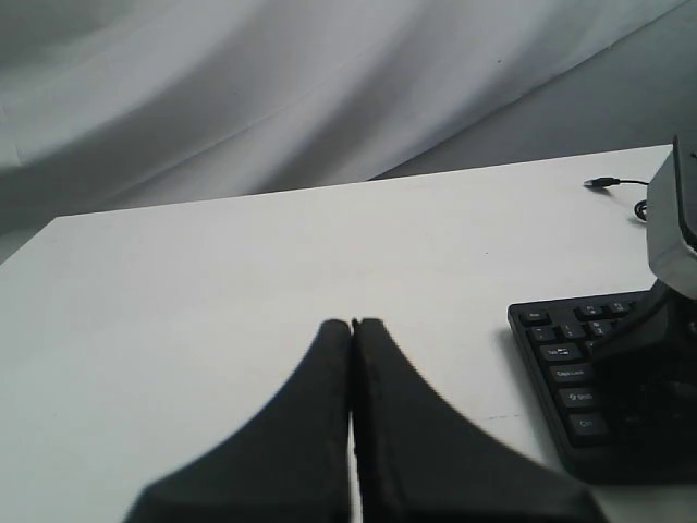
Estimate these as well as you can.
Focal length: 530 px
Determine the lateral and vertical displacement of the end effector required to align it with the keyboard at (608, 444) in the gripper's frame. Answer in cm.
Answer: right: 13.6, then down: 12.9
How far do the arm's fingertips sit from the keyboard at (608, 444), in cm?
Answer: 22.7
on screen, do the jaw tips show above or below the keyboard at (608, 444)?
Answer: above
